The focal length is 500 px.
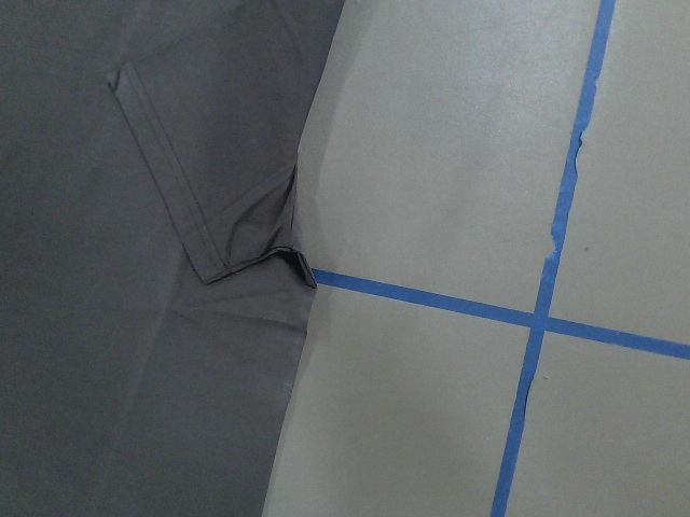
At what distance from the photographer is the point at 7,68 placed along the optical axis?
0.383m

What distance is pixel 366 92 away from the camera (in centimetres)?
36.4

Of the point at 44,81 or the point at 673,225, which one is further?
the point at 44,81

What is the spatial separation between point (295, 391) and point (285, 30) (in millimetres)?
266

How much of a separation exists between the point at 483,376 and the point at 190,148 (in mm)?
271

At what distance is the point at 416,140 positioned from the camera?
0.361 metres

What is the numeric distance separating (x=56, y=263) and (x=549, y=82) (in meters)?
0.387

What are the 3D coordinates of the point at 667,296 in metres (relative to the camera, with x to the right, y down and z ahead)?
(0.223, 0.028, 0.346)

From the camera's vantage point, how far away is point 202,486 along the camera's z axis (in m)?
0.367

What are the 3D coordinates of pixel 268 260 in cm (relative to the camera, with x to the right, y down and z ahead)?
(-5.7, 0.2, 36.6)

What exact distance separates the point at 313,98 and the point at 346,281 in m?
0.137

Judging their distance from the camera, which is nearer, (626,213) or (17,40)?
(626,213)

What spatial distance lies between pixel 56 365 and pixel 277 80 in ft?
0.892

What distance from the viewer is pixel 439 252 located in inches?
14.13

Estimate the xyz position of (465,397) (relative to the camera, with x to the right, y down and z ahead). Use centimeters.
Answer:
(8.5, 10.1, 35.6)

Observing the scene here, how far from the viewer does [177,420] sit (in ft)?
1.213

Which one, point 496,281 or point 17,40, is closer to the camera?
point 496,281

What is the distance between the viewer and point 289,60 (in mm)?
366

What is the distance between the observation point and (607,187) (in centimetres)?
35.0

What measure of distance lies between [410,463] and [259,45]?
12.78 inches

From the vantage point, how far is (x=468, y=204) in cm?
35.8
